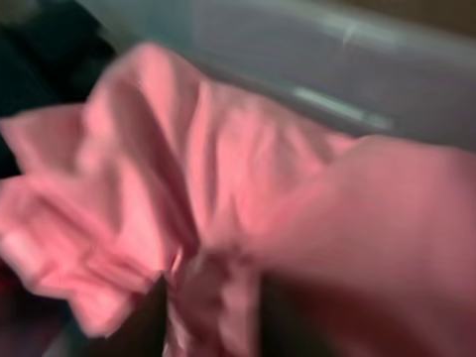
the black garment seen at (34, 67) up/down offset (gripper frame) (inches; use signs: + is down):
-2.2
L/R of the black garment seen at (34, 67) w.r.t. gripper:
left
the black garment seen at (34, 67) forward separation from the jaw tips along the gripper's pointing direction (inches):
3.7
